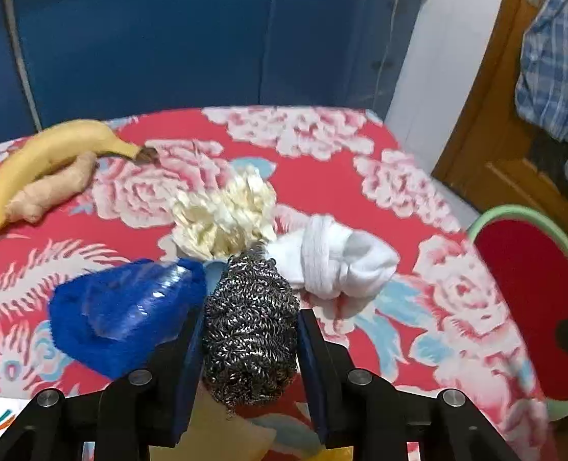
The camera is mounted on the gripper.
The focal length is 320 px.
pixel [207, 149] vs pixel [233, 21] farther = Pixel [233, 21].
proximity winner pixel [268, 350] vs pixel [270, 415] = Pixel [268, 350].
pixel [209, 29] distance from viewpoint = 47.3 cm.
